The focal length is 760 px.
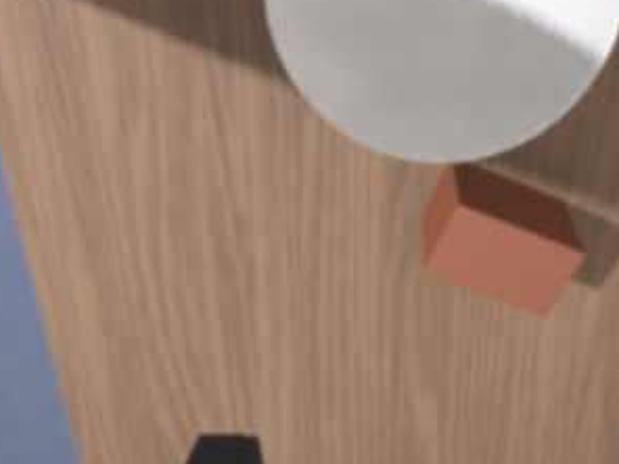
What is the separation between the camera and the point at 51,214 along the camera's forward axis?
532 millimetres

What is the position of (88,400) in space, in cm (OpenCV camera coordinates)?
(-16.7, 12.9, 61.0)

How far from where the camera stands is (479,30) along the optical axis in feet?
1.425

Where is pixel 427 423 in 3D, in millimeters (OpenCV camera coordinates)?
(93, 150, 590)

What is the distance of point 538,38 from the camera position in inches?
16.31

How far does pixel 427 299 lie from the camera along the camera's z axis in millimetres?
535

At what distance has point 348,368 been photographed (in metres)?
0.572

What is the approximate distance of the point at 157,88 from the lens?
48.1 cm

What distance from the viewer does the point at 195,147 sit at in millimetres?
497

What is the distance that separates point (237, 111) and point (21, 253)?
3.623 ft

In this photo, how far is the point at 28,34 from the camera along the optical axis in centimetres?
47.4
